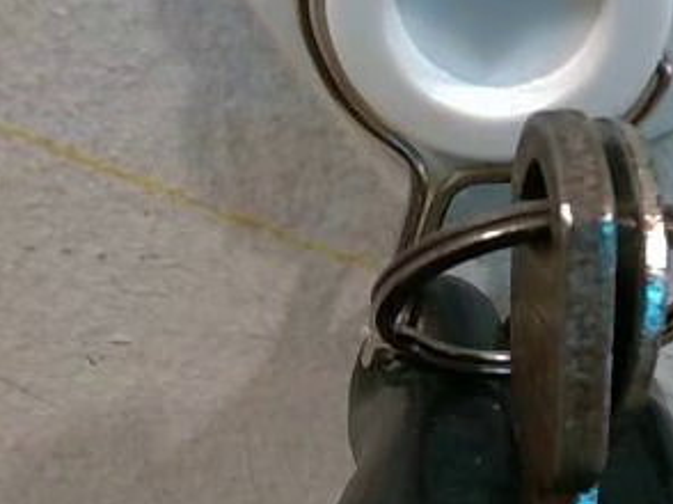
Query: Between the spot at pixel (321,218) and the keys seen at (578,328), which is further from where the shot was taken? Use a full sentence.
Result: Of the keys seen at (578,328) and the spot at pixel (321,218), the more remote from the camera is the spot at pixel (321,218).
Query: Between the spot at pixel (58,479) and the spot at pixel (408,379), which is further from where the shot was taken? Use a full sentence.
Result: Of the spot at pixel (408,379) and the spot at pixel (58,479), the more remote from the camera is the spot at pixel (58,479).
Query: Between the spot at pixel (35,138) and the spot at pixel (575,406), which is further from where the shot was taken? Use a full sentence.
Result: Of the spot at pixel (575,406) and the spot at pixel (35,138), the more remote from the camera is the spot at pixel (35,138).
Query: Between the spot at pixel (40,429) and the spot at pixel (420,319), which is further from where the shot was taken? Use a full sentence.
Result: Of the spot at pixel (420,319) and the spot at pixel (40,429), the more remote from the camera is the spot at pixel (40,429).
